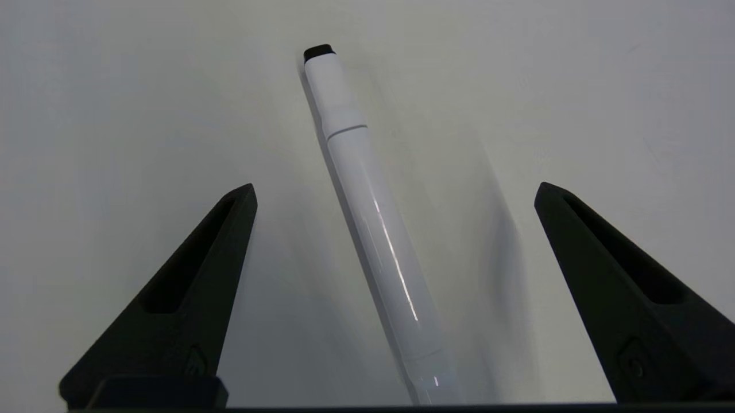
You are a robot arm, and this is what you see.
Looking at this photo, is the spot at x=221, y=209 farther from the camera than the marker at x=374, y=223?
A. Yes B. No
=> B
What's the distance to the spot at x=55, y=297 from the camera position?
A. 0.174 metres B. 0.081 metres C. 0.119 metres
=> C
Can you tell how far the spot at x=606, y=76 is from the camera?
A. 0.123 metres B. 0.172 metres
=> B
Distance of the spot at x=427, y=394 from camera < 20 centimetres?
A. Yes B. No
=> A
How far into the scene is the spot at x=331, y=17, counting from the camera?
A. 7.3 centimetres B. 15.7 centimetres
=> B
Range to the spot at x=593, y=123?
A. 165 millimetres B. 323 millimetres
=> A
